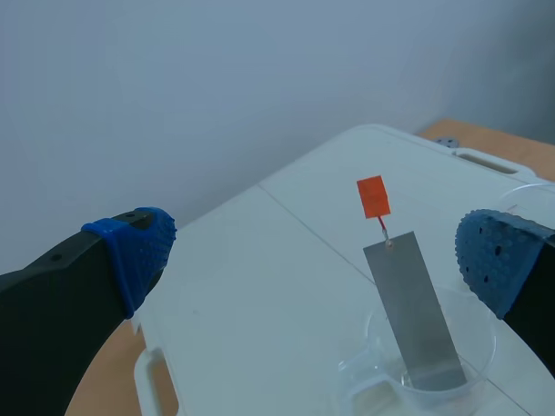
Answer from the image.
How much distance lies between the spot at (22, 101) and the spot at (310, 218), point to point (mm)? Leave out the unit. 490
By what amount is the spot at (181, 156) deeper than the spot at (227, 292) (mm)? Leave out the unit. 233
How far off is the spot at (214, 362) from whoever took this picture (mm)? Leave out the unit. 401
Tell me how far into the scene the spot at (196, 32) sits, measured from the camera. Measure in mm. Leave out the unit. 597
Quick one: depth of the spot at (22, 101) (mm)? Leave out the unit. 567
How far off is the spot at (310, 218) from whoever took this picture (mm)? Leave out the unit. 547
